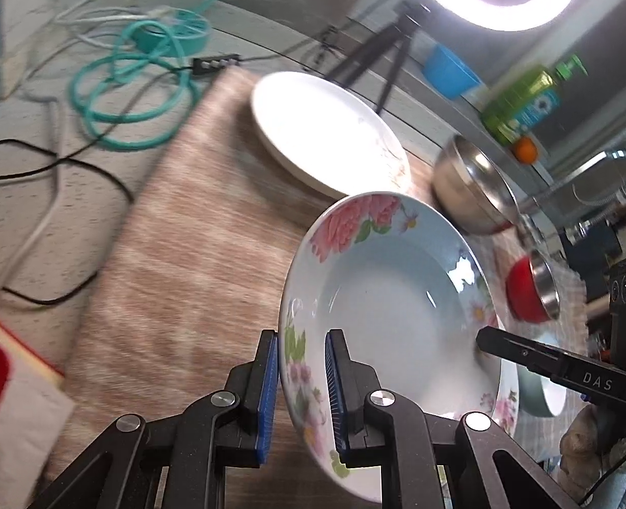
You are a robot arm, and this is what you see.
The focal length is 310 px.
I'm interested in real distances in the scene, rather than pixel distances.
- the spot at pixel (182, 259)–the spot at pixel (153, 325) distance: 4.9 cm.
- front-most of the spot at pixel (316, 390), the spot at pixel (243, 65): The spot at pixel (316, 390).
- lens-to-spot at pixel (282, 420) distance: 18.2 cm.
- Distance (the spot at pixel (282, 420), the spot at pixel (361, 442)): 13.0 cm.
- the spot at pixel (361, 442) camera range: 7.0 cm.
